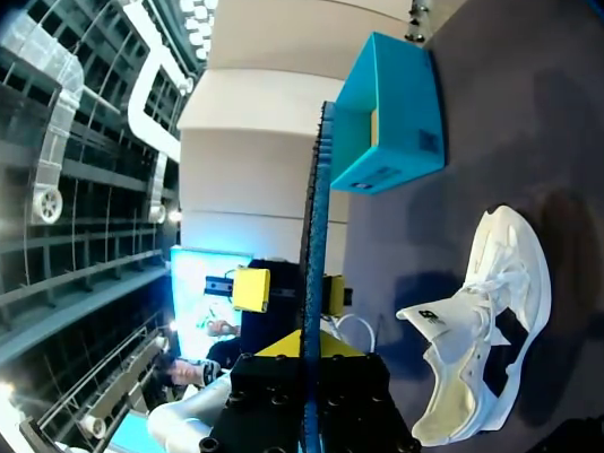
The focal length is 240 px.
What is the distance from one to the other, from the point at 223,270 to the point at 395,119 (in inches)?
61.03

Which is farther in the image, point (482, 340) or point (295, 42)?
point (295, 42)

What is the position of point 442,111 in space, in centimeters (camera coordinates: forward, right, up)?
(36.5, 26.8, 23.0)

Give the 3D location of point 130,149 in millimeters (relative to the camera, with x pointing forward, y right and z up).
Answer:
(5386, -4999, 2342)

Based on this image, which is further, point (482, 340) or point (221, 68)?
point (221, 68)

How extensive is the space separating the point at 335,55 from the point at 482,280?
2.200 m

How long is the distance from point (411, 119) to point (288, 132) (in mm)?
1373

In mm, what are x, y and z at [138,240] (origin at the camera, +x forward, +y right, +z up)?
(6631, -5490, -346)

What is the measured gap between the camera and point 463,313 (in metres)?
0.163

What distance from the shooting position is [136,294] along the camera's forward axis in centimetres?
603.7

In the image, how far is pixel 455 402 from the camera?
0.180m

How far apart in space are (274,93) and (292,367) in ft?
6.549

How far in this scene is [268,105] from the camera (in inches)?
64.93

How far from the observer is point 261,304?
0.127m

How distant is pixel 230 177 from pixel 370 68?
1464 millimetres

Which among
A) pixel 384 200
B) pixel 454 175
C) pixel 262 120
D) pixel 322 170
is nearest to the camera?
pixel 322 170

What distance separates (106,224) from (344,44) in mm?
6816

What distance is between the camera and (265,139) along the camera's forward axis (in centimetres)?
163.0

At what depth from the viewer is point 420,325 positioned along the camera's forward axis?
15.6 cm

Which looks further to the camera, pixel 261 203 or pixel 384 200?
pixel 261 203

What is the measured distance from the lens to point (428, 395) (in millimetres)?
302

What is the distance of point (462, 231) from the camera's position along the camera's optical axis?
12.48 inches

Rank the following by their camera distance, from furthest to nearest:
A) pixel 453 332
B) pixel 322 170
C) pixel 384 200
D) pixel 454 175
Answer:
pixel 384 200 → pixel 454 175 → pixel 453 332 → pixel 322 170
